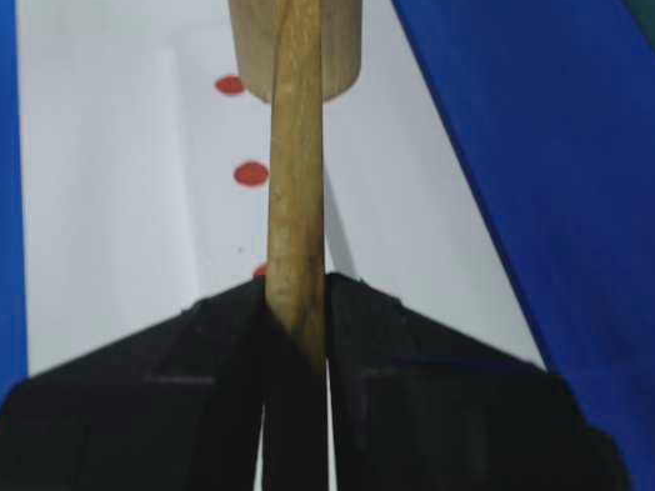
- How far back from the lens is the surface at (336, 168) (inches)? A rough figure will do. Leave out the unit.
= 16
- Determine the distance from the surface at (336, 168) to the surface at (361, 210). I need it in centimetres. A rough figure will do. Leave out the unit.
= 3
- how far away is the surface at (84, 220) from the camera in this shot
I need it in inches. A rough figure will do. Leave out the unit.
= 15
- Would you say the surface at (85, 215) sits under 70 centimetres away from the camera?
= yes
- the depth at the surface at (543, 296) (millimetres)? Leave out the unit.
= 364
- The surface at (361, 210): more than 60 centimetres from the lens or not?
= no
